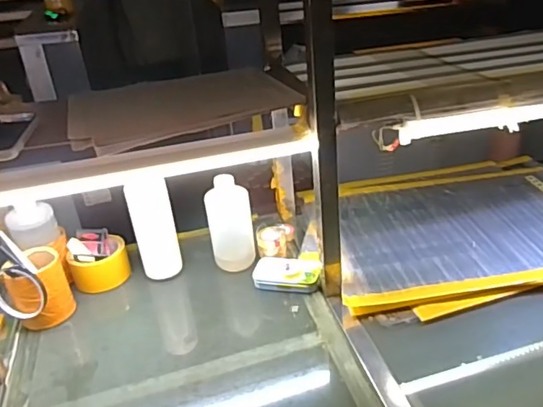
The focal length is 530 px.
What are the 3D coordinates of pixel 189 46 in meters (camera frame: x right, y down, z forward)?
(-0.425, -0.821, 2.813)

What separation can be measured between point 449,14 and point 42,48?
1.595 metres

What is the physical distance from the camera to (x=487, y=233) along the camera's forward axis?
96.5 centimetres

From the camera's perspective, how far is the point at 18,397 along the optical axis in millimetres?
734

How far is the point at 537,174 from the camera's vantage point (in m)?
1.153

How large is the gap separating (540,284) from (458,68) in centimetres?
38.6

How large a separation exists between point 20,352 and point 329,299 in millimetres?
469

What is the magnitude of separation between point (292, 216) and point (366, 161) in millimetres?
1036

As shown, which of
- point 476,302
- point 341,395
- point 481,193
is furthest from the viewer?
point 481,193

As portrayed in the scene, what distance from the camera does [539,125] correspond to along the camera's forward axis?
81.52 inches

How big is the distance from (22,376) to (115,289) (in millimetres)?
224

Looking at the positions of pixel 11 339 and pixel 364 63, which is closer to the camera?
pixel 11 339

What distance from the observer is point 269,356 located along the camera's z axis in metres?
0.766

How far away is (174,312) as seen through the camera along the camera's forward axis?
0.979m

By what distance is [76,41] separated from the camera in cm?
156.5

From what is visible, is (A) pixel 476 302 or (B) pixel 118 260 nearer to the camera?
(A) pixel 476 302

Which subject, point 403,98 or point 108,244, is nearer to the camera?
point 403,98

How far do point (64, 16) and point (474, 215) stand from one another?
4.484 ft

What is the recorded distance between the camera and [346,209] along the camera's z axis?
107.7 centimetres

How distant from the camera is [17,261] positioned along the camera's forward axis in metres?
0.842

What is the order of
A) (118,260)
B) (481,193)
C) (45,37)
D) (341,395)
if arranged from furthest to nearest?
1. (45,37)
2. (481,193)
3. (118,260)
4. (341,395)

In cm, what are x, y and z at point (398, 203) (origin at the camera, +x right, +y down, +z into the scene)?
(26.4, 0.1, 108.8)

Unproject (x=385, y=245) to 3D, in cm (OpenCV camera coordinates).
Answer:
(21.2, 7.8, 96.6)
